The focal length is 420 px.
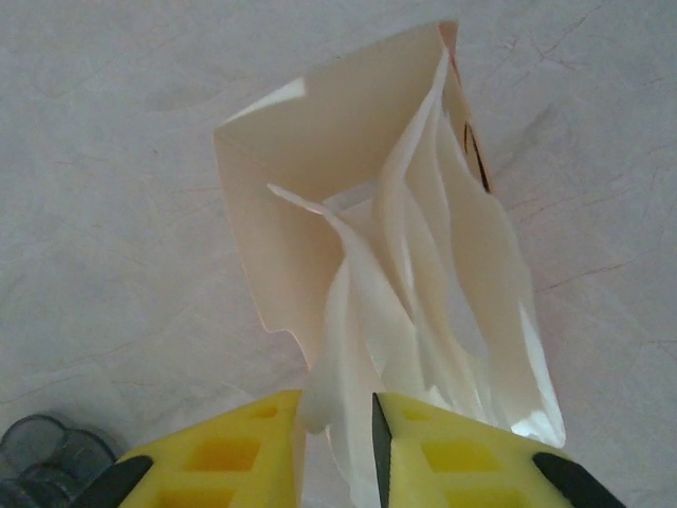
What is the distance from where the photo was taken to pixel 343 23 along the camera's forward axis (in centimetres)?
19.5

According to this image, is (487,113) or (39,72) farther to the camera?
(39,72)

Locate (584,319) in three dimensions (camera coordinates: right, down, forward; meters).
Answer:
(0.102, 0.026, 0.168)

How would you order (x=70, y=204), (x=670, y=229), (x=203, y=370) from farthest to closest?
(x=70, y=204) > (x=203, y=370) > (x=670, y=229)

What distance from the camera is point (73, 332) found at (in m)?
0.221

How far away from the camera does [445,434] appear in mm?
71

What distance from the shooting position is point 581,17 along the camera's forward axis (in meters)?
0.173

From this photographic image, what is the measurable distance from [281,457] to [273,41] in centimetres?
19.6

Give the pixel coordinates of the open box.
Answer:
(286, 180)

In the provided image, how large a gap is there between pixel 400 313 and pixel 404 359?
1.0 cm

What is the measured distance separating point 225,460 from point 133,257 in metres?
0.171

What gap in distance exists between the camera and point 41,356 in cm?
22.5

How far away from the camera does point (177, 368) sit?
207mm

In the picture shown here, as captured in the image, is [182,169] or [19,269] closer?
[182,169]

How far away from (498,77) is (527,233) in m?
0.069

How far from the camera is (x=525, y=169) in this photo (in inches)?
6.90

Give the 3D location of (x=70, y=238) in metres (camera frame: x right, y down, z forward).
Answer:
(-0.143, -0.009, 0.224)

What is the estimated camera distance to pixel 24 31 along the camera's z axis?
0.236 metres
